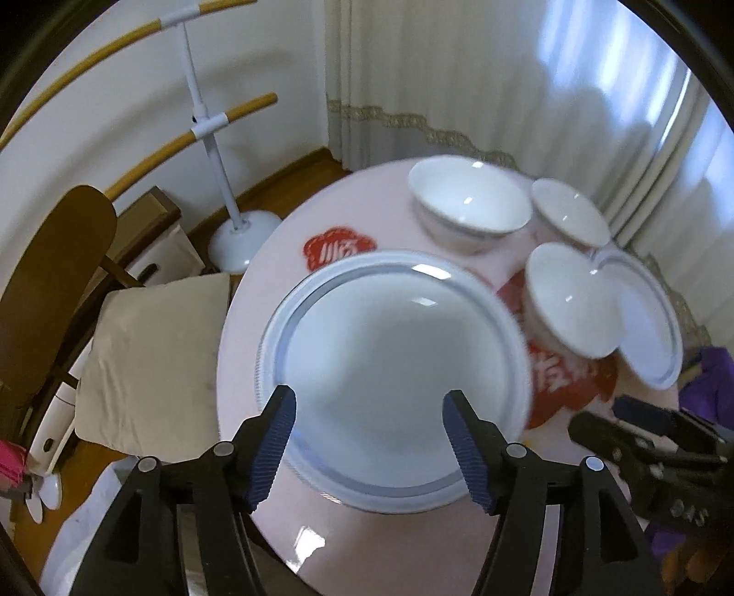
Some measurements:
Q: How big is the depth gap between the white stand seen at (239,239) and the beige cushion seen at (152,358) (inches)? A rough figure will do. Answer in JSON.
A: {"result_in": 26}
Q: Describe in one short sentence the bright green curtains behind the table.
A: The curtains behind the table are whitish, not bright green.
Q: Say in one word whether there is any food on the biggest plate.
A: No
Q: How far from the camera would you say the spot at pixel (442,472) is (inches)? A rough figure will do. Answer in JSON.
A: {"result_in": 8}
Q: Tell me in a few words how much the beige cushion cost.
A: Can't tell from the photo.
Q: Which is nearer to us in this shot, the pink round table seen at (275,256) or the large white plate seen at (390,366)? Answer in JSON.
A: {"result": "large white plate"}
